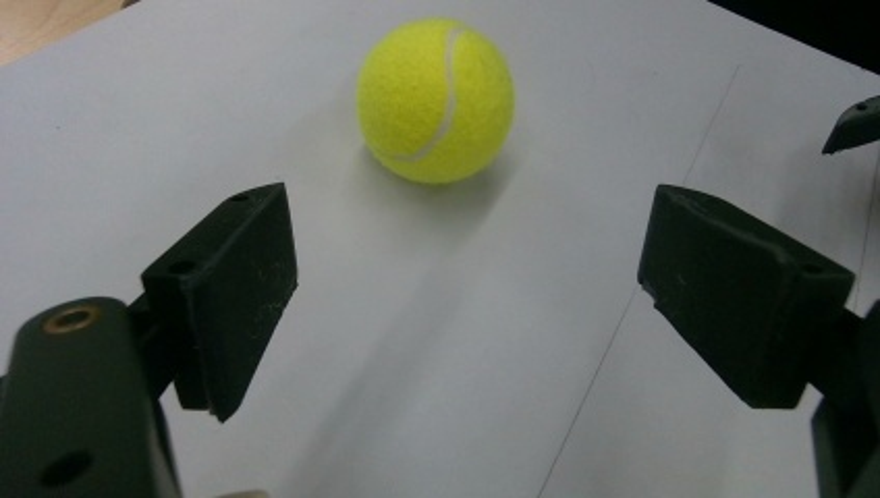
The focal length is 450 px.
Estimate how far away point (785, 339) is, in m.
0.07
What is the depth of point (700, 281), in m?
0.09
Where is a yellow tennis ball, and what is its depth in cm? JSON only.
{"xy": [436, 100], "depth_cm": 16.4}
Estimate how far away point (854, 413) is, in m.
0.06
